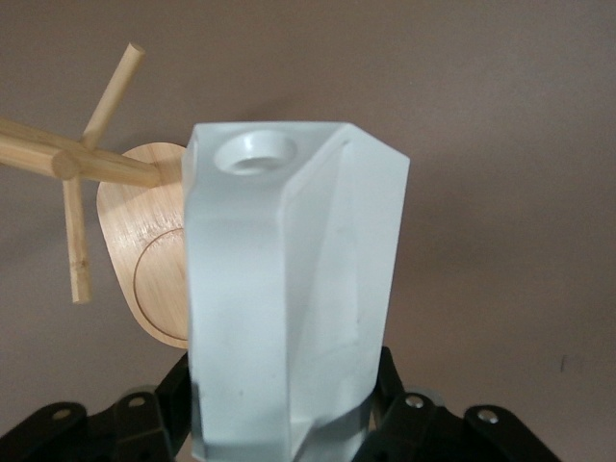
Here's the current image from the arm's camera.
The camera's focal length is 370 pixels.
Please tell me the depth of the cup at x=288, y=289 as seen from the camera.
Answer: Around 0.096 m
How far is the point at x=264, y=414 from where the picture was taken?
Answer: Around 0.103 m
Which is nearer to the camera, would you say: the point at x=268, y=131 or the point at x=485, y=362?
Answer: The point at x=268, y=131
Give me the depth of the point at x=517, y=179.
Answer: Around 0.406 m
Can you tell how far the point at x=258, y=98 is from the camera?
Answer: Around 0.390 m
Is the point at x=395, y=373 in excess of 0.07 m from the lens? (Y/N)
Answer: Y
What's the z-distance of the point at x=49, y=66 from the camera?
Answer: Around 0.380 m
